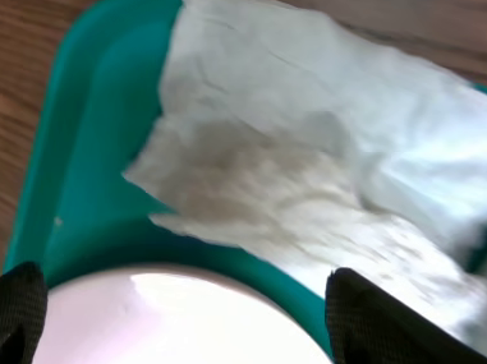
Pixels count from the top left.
Is it true that the part of the white napkin at (x=451, y=156) is anywhere but the left half of the image? yes
Is the teal tray at (x=86, y=231) neither left of the centre nor in the exact middle of the photo? no
